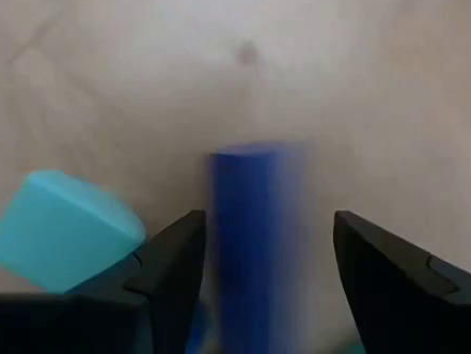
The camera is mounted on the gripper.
I need to line up with the teal cube at (x=59, y=231). How far sideways?
(A) right by 0.06 metres
(B) left by 0.06 metres
B
